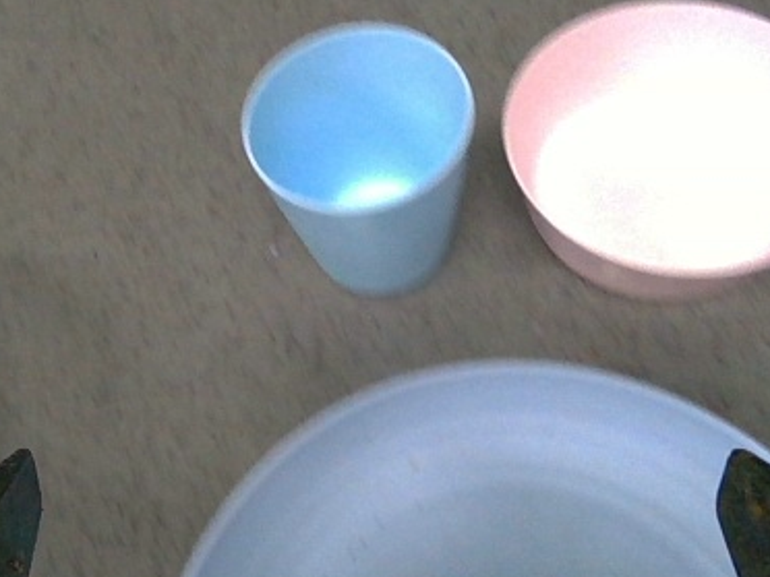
- After a horizontal flip (left swapped with right), which half of the image would the part of the pink bowl near (686, 143) be in, right or left?
- Left
- Would a person facing the camera need to reach to their left to get the pink bowl near (686, 143)?
- Yes
